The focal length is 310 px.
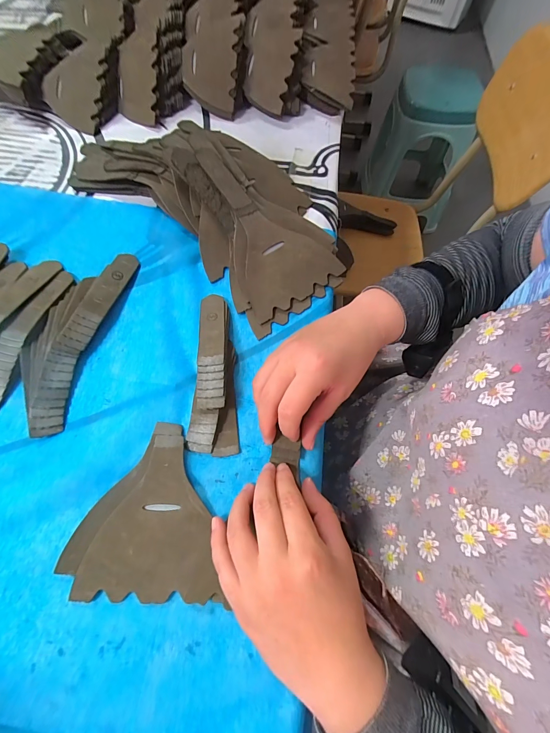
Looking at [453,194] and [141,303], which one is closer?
[141,303]

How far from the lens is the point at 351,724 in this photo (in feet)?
0.624

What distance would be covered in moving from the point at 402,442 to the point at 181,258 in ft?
1.039

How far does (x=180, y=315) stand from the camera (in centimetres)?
34.3

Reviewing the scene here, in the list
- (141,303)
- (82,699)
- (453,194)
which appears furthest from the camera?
(453,194)

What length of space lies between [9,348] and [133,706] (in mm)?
317

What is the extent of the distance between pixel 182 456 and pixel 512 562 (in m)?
0.238

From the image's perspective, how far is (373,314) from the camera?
286 mm

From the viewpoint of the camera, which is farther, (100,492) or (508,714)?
(100,492)

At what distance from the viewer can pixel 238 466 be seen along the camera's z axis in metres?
0.283

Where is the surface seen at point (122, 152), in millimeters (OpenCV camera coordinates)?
(-204, -286, 417)

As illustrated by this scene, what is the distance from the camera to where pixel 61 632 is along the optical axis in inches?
9.32

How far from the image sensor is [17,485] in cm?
27.1

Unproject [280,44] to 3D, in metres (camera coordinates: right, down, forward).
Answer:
(0.008, -0.493, 0.479)

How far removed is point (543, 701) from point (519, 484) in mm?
100

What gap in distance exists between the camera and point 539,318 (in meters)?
0.196

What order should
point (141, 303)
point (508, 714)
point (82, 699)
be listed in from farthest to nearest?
point (141, 303) → point (82, 699) → point (508, 714)

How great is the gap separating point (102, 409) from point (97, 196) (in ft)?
0.980

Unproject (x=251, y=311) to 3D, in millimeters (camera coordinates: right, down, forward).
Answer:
(-25, -60, 342)

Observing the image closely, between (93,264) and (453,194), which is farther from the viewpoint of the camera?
(453,194)

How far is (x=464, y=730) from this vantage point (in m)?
0.225

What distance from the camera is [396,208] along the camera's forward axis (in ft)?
2.888

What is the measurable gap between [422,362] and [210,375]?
22.5cm
